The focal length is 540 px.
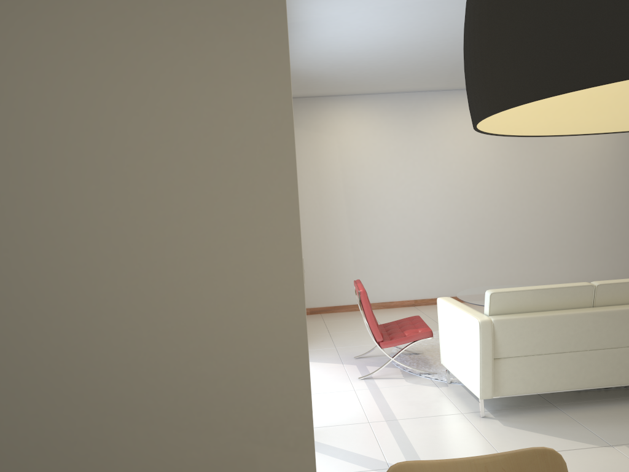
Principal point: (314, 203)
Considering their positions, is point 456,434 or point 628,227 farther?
point 628,227

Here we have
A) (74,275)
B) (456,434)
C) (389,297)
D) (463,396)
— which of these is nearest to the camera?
(74,275)

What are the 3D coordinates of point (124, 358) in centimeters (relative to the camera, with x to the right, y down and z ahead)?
(-73, 59, 209)

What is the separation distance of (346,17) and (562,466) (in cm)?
395

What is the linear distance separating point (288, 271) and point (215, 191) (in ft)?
1.39

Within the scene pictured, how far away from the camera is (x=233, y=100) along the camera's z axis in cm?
213

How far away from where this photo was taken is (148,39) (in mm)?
2103

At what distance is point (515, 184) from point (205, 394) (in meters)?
7.10

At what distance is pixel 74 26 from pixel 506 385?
3513mm

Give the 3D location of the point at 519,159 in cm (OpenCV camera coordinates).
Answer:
(311, -67, 823)

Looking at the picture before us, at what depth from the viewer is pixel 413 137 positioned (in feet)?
26.6

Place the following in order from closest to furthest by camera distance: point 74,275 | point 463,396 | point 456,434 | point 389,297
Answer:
point 74,275 < point 456,434 < point 463,396 < point 389,297

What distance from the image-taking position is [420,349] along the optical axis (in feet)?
18.9

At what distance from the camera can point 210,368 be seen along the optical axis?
6.94ft

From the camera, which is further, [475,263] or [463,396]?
[475,263]

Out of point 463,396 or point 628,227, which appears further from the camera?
point 628,227

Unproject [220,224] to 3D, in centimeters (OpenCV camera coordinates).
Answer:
(-37, 8, 212)

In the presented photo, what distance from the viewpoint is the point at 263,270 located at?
2131 mm

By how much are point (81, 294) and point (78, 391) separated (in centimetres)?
37

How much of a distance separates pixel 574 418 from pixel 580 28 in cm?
404

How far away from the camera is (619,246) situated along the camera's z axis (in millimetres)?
8348

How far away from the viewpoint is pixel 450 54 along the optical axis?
6.11 m

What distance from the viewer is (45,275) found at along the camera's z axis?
81.4 inches
